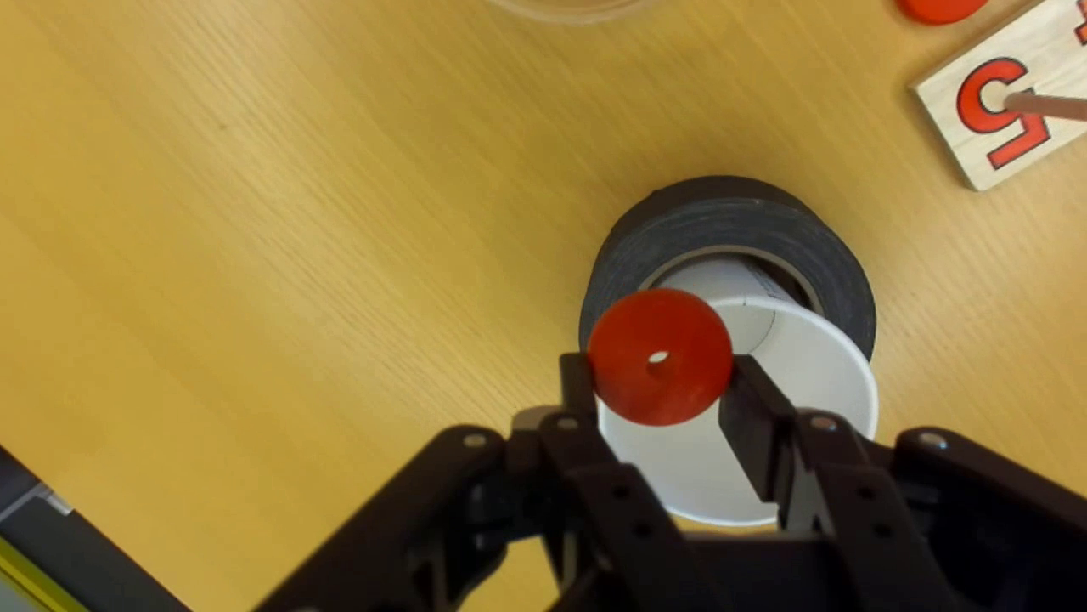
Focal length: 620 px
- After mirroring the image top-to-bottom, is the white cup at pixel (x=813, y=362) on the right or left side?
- Right
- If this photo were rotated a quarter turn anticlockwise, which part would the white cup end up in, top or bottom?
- Top
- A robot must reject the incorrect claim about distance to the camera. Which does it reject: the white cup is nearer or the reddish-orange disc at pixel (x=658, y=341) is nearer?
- The white cup is nearer
